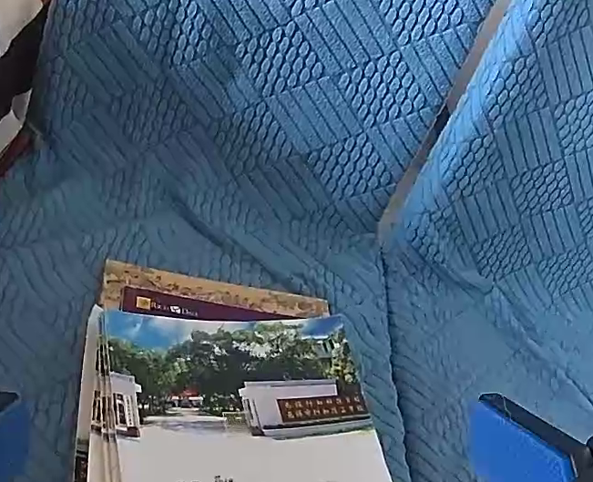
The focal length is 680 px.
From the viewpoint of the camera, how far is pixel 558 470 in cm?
10.1

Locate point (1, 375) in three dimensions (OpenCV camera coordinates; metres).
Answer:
(-0.199, 0.093, 0.423)

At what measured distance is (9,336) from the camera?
447 mm

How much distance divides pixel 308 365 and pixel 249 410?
0.060 m

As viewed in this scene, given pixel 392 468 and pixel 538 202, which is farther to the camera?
pixel 538 202

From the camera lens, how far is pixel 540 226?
2.196 feet

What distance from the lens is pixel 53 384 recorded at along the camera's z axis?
0.436 meters

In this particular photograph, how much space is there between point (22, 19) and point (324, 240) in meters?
0.347

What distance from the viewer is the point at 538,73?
56.0 centimetres

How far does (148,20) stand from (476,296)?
1.373ft

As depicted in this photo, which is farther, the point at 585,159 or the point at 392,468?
the point at 585,159

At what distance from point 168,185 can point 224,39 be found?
0.472 feet

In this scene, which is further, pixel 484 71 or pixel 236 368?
pixel 484 71

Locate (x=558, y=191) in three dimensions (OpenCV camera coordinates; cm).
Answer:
(26.4, -4.9, 64.4)

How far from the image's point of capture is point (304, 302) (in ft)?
1.889

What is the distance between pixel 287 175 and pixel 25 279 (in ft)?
0.896

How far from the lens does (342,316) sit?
1.955ft

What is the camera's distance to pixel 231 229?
609 mm

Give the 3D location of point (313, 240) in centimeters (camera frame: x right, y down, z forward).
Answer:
(1.7, -0.1, 64.9)

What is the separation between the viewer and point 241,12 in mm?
557

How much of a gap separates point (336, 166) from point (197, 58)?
0.550ft
